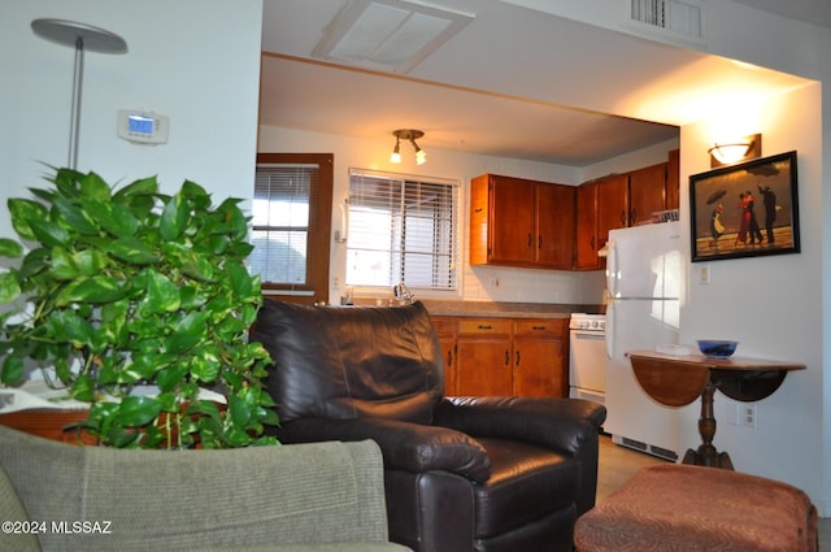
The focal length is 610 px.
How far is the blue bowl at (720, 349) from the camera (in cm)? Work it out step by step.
Edges: (697, 346), (737, 347)
True size ~ 21.2 cm
Size in pixels = sqrt((737 - 697)**2 + (347 - 346)**2) = 40 px
Depth = focal length * true size / size in pixels = 610 * 21.2 / 40 = 323.3 cm
